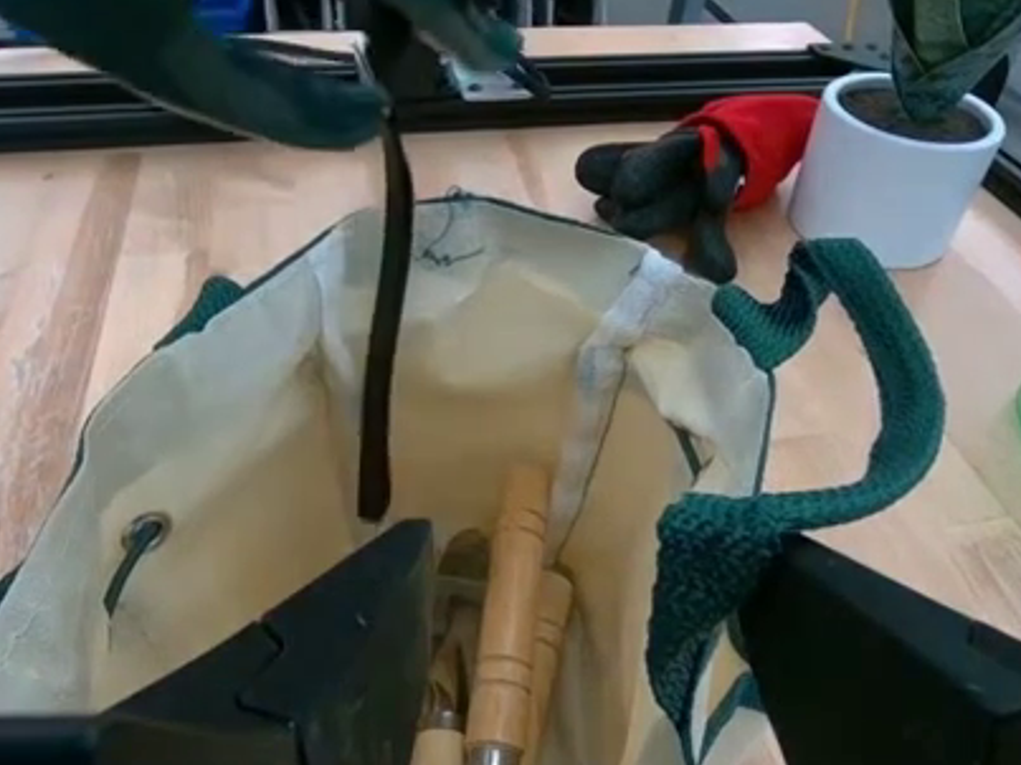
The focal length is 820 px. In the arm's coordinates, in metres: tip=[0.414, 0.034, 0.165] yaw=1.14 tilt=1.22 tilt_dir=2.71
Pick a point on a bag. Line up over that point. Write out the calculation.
Bag: at (543, 378)
Spot straight below the gripper: below the picture
Offset right in the picture ~ -0.001 m
Offset up in the picture ~ 0.078 m
Picture right, in the arm's axes = (cos(yaw), sin(yaw)) = (cos(1.14), sin(1.14)) = (0.418, 0.909)
Picture up, in the arm's axes = (-sin(yaw), cos(yaw)) = (-0.909, 0.418)
Move = offset right * picture right + offset up * picture up = -0.001 * (0.418, 0.909) + 0.078 * (-0.909, 0.418) = (-0.071, 0.032) m
Target = tip + move = (0.414, 0.034) + (-0.071, 0.032) = (0.343, 0.066) m
Length of the move = sqrt((-0.071)**2 + 0.032**2) = 0.078 m
Lined up before the move (within 0.02 m)? 0.078 >= 0.02, so no
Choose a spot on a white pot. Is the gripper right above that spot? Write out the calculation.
White pot: at (887, 188)
Spot straight below the gripper: below the picture
Offset right in the picture ~ 0.193 m
Offset up in the picture ~ 0.335 m
Picture right, in the arm's axes = (cos(yaw), sin(yaw)) = (cos(1.14), sin(1.14)) = (0.418, 0.909)
Picture up, in the arm's axes = (-sin(yaw), cos(yaw)) = (-0.909, 0.418)
Move = offset right * picture right + offset up * picture up = 0.193 * (0.418, 0.909) + 0.335 * (-0.909, 0.418) = (-0.224, 0.315) m
Target = tip + move = (0.414, 0.034) + (-0.224, 0.315) = (0.190, 0.349) m
Length of the move = sqrt((-0.224)**2 + 0.315**2) = 0.387 m
Lined up (within 0.02 m)? 0.387 >= 0.02, so no
